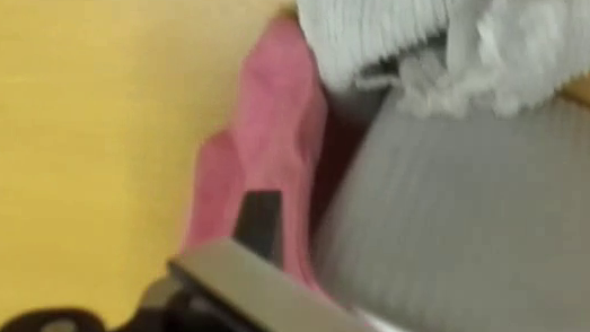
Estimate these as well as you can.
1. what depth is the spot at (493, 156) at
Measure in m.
0.318 metres
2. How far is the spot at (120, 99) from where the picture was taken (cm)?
47.1 centimetres
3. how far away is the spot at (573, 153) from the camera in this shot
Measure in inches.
13.1 inches
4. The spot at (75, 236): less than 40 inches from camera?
Yes
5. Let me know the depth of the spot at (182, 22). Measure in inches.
16.4 inches
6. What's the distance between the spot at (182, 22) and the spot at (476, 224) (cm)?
19.8 centimetres
